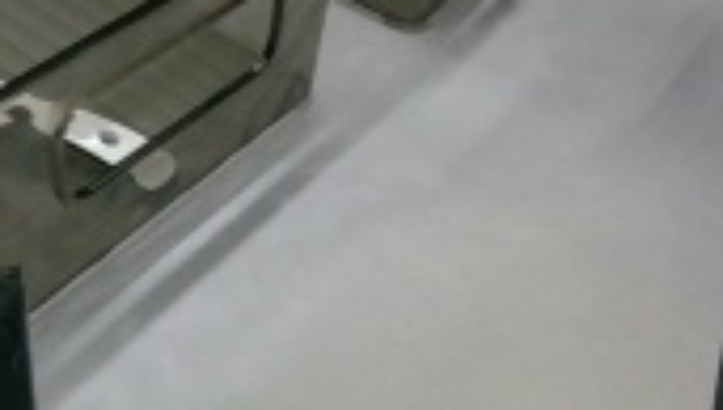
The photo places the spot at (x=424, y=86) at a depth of 0.330 metres.
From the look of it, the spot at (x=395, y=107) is 0.319 metres from the camera.
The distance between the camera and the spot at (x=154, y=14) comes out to 0.209 metres.
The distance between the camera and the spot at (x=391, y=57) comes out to 0.338 metres.
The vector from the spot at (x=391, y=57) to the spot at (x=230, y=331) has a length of 0.137 metres.
